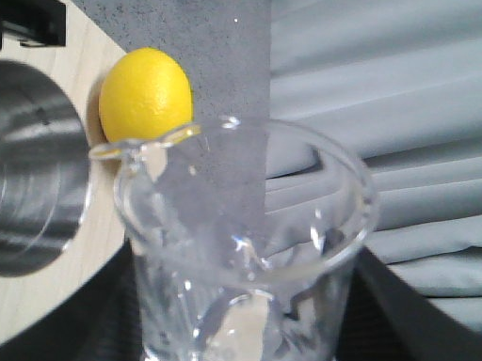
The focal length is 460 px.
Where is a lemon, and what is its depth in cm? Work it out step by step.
Pixel: (144, 93)
Edges: (99, 96), (190, 89)
Size in pixels = √((190 − 99)² + (96 − 89)²) = 91 px
Physical size ≈ 6.4 cm
Distance from the camera = focal length × physical size / size in pixels = 460 × 6.4 / 91 = 32.4 cm
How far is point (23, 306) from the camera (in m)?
0.253
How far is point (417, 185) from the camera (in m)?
0.586
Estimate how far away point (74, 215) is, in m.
0.120
